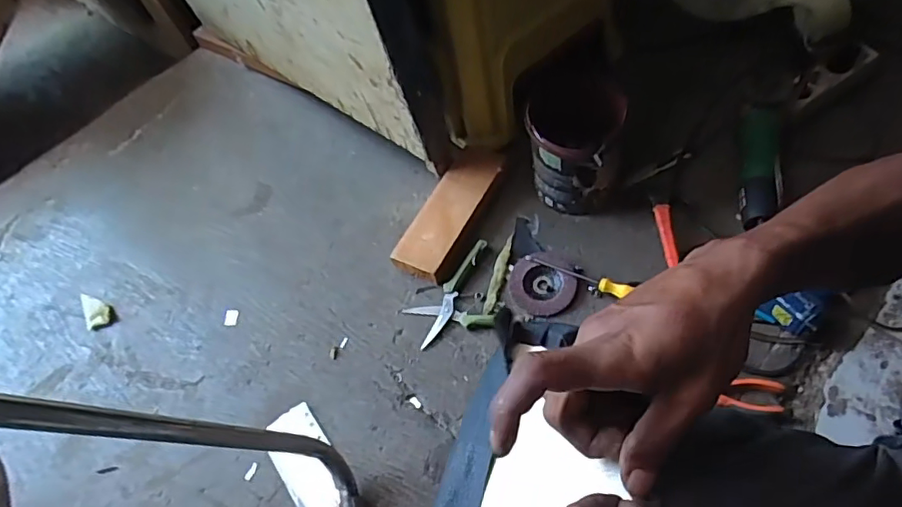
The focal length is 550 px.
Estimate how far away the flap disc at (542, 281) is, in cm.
80.5
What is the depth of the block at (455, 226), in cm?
85.1
